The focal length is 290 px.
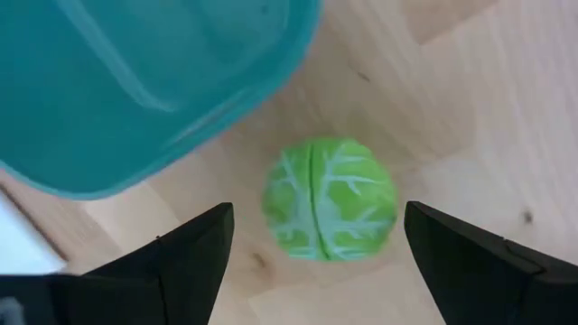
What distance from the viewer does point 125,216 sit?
0.520ft

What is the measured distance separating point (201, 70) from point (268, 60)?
0.028 metres

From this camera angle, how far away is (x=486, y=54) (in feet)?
0.362

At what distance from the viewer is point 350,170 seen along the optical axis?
10.6cm

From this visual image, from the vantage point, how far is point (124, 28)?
0.383 ft

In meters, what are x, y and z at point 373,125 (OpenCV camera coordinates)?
(0.036, -0.017, 0.125)

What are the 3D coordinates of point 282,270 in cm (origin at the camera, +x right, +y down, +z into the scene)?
(-0.4, 5.9, 16.3)

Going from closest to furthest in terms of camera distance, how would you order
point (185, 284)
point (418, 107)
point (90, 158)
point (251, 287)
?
point (185, 284), point (90, 158), point (418, 107), point (251, 287)

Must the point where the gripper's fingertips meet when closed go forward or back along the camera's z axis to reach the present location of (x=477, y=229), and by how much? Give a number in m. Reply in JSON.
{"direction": "back", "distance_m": 0.030}

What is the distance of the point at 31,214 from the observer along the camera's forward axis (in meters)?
0.165

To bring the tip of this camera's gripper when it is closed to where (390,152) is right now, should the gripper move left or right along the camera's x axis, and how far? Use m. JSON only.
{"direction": "right", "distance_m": 0.034}

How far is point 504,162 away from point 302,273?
11.2 cm

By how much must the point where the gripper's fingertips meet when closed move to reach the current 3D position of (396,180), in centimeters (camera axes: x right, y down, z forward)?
(3.8, -1.1, 2.5)

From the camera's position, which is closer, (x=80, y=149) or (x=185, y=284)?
(x=185, y=284)

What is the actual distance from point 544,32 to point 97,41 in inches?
6.79

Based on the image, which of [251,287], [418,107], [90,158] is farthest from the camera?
[251,287]

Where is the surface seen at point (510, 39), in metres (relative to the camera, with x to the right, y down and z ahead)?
(0.082, -0.047, 0.108)

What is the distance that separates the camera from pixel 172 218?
15.6 centimetres

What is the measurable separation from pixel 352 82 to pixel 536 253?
0.082m

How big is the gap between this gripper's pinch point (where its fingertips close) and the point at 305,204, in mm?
7

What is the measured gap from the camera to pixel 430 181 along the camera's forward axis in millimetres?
133

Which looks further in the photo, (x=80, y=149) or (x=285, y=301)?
(x=285, y=301)

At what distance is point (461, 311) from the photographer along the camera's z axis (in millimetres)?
76

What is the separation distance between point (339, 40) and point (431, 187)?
0.078 m

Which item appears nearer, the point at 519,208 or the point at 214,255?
the point at 214,255

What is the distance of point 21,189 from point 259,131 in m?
0.139

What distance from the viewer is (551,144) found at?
4.78 inches
